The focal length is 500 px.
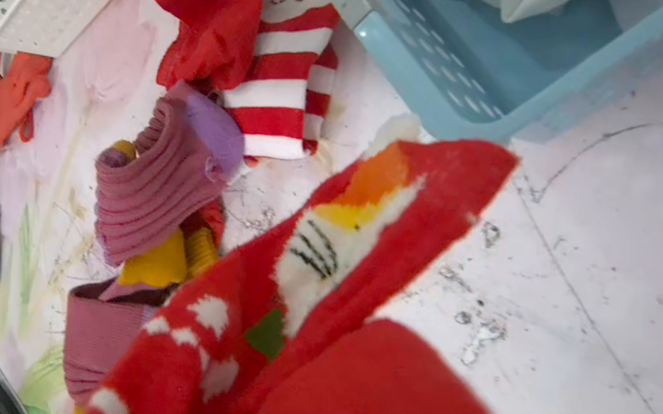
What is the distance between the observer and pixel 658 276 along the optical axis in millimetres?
240

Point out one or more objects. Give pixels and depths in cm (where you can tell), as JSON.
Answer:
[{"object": "red-white striped sock", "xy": [286, 82], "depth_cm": 28.2}, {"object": "blue basket", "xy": [440, 67]}]

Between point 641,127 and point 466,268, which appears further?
point 466,268

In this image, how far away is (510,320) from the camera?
265 mm

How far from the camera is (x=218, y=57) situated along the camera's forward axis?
0.280 metres

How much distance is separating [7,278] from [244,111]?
402 mm

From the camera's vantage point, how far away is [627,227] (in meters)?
0.244

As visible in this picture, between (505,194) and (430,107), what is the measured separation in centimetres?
9.1

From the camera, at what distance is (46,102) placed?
1.561 feet

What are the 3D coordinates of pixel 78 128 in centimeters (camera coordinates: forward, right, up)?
(44.3, -24.4, 7.1)

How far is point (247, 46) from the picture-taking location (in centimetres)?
28.8

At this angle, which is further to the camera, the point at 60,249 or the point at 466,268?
the point at 60,249

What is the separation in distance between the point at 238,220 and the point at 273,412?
0.258 meters

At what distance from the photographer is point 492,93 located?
0.256m

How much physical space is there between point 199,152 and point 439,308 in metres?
0.148

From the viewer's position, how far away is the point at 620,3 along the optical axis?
0.755 ft

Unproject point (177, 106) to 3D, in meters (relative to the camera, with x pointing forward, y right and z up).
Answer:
(0.303, -0.096, 0.059)

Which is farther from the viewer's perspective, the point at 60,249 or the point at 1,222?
the point at 1,222
